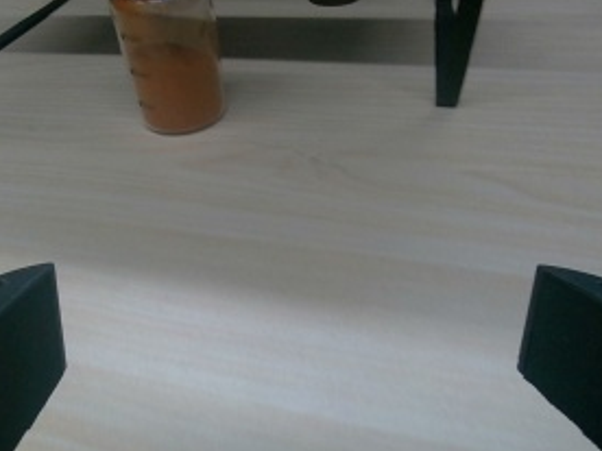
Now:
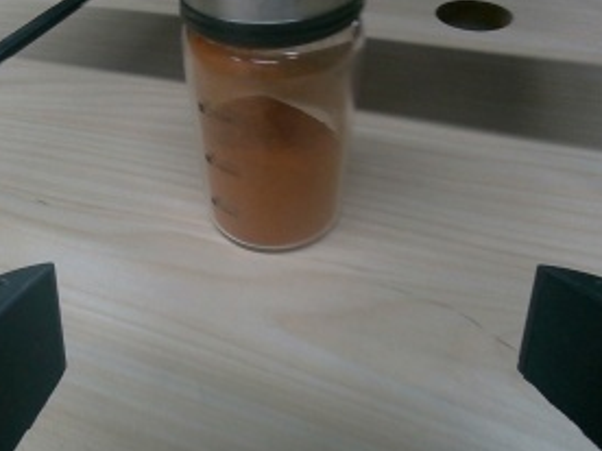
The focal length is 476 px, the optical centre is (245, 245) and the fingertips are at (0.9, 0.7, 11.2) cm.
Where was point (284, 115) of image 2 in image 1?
[172, 35]
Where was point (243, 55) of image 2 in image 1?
out of view
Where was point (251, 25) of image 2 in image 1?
out of view
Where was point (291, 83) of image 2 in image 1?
[174, 15]
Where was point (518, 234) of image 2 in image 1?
[333, 110]
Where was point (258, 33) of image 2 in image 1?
out of view
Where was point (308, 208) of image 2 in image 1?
[198, 99]
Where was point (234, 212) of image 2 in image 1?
[152, 106]
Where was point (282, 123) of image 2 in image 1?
[172, 41]
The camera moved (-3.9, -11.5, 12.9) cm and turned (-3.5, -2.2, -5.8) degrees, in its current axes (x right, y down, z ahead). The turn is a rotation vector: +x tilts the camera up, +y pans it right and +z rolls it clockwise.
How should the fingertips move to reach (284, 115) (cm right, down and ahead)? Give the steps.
In image 1: (172, 35)
Lens distortion: small
Corrected for the turn = (172, 35) rotated by (3.5, 2.2, 5.8) degrees = (212, -5)
Parallax in y = -5 - 115 = -120 px
Pixels from centre = -5 - 245 = -250 px
Depth = (focal length * move down - pixels from centre * move ahead) / parallax = (476 * (-11.5) - (-250) * 12.9) / (-120) = (-5474 - (-3225)) / (-120) = -2249 / (-120) = 18.7 cm
Right of the camera = (x - centre x) * depth / focal length = (284 - 245) * 18.7 / 476 = 1.5 cm
Down from the camera = (y - centre y) * depth / focal length = (115 - 245) * 18.7 / 476 = -5.1 cm
Offset = (right, down, depth) - fingertips = (1.5, -5.1, 18.7) - (0.9, 0.7, 11.2) = (0.6, -5.8, 7.5) cm
Between the fingers? no
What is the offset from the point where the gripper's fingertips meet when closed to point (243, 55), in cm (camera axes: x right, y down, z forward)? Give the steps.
In image 1: out of view, so can't triangulate
Depth by eye ~ 17.3 cm
Right of the camera = (x - centre x) * depth / focal length = (243 - 245) * 17.3 / 476 = -0.1 cm
Down from the camera = (y - centre y) * depth / focal length = (55 - 245) * 17.3 / 476 = -6.9 cm
Offset = (right, down, depth) - fingertips = (-0.1, -6.9, 17.3) - (0.9, 0.7, 11.2) = (-1.0, -7.6, 6.1) cm
Between the fingers? no
